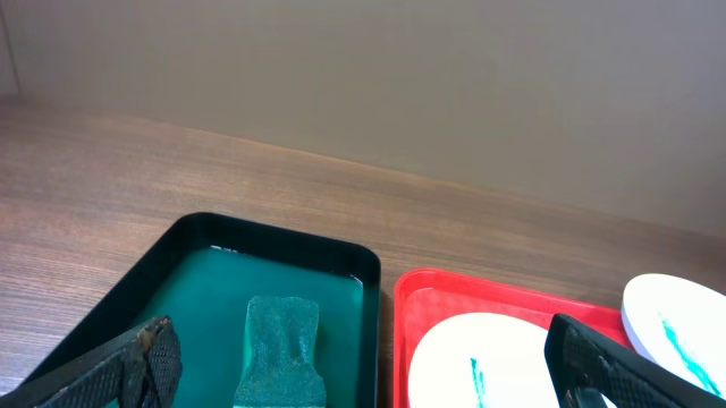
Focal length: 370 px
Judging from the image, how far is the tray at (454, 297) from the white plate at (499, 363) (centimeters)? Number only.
8.0
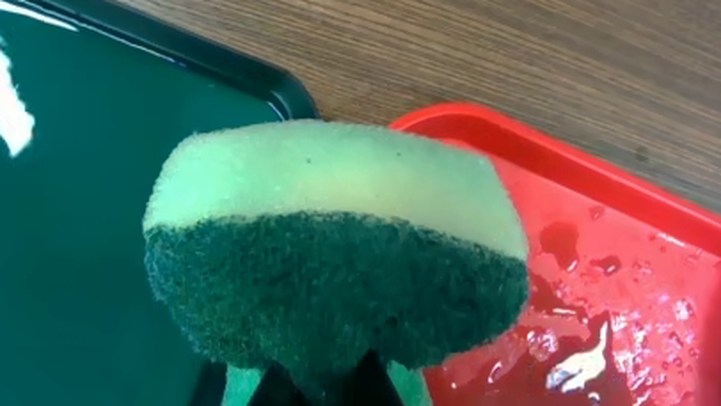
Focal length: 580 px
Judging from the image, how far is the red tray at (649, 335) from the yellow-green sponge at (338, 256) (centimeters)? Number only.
26.1
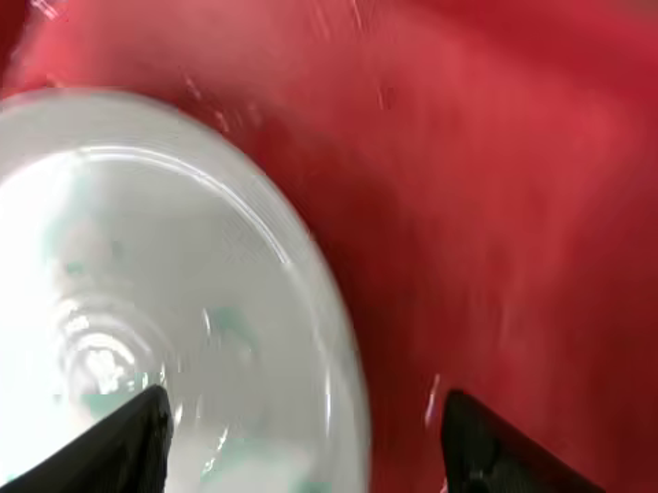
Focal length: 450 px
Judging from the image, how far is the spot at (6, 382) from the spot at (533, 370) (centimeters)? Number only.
17.1
